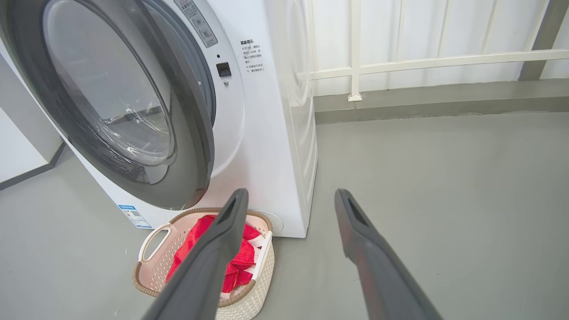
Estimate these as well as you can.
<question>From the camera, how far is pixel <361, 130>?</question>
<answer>Roughly 106.3 centimetres.</answer>
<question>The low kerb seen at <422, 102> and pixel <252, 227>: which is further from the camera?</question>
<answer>The low kerb seen at <422, 102> lies farther out.</answer>
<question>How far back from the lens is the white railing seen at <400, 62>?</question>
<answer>108.4 centimetres, roughly.</answer>
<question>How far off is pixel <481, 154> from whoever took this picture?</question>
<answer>It's 76.0 centimetres away.</answer>
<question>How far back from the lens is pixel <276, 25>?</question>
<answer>That's 36.0 centimetres.</answer>
